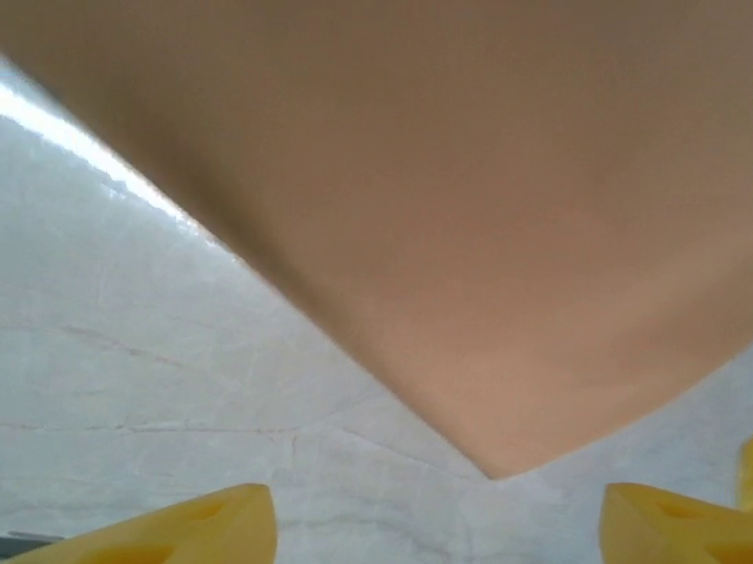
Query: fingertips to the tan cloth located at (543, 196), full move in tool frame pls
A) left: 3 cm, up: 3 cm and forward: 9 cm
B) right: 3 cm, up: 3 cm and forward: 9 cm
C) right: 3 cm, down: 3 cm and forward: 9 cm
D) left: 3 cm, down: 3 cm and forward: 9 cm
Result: B) right: 3 cm, up: 3 cm and forward: 9 cm
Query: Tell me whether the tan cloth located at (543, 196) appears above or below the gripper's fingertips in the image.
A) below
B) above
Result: B) above
